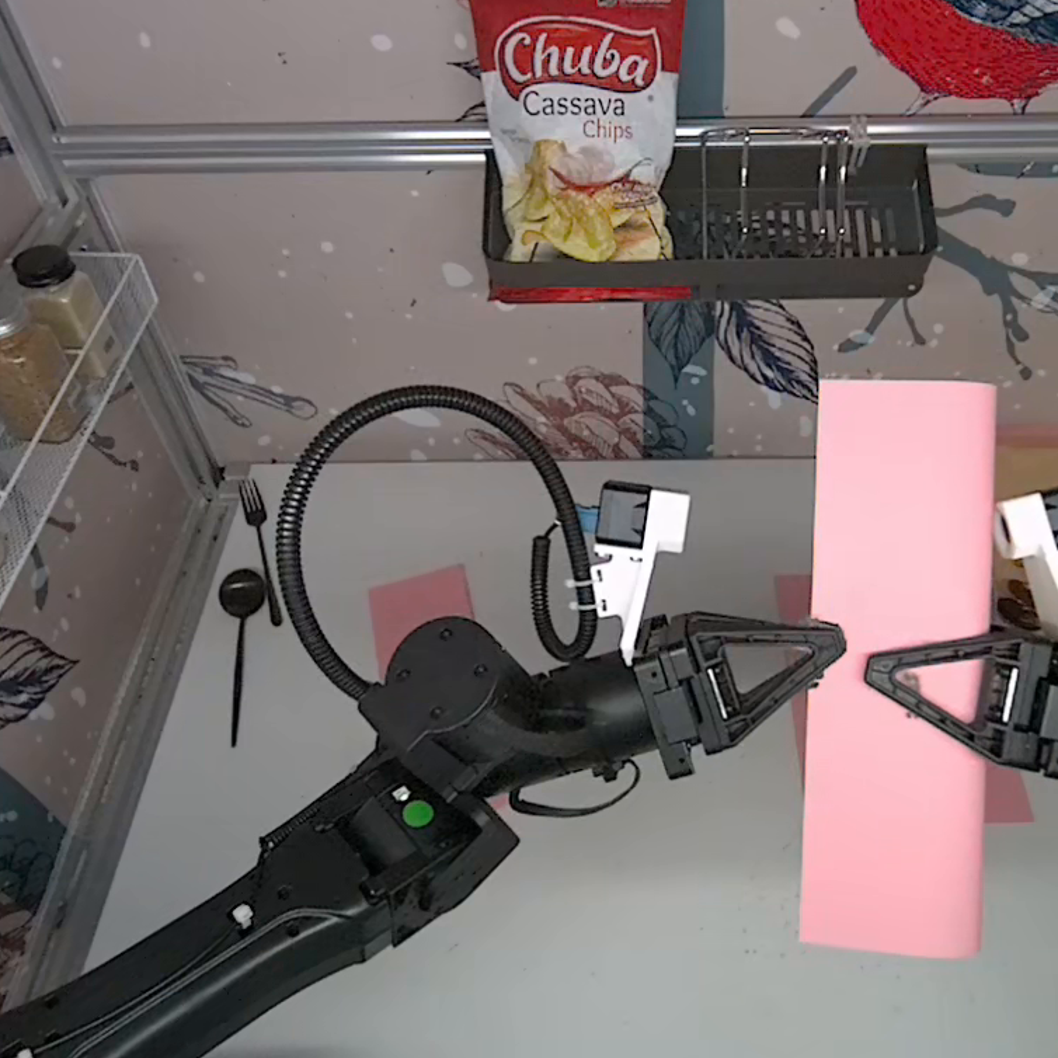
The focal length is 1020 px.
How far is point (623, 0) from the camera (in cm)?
83.7
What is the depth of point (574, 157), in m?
0.85
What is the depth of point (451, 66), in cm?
92.6
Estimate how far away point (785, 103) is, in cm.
96.3
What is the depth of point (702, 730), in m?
0.52
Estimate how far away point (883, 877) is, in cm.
54.0
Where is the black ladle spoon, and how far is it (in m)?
(243, 592), 1.102 m
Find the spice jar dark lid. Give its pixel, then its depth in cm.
(63, 299), 81.6 cm
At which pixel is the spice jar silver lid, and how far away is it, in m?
(18, 365), 0.762 m
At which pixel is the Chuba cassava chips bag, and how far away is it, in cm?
(578, 77), 83.1 cm
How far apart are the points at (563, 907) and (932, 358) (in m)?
0.74
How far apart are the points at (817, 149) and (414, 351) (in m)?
0.50
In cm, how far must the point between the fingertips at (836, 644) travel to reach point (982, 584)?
8.1
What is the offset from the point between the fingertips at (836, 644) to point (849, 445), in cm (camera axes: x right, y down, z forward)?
0.7, -10.4, 0.2
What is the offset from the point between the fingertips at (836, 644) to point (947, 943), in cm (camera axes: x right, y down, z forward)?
6.0, 15.9, 0.6
